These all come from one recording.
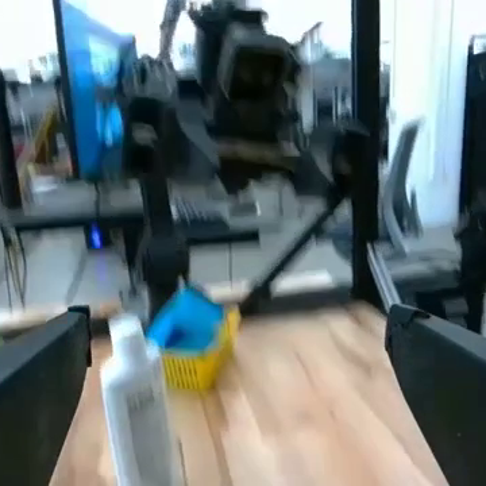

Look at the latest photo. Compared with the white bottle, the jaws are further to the right in the image.
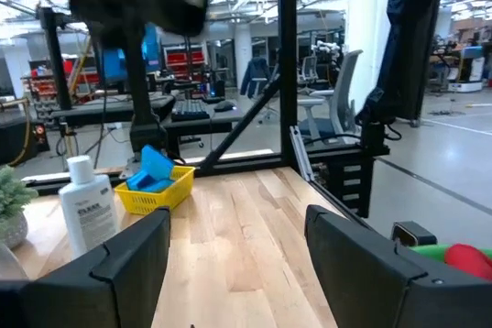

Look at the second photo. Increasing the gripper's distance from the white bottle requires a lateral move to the right.
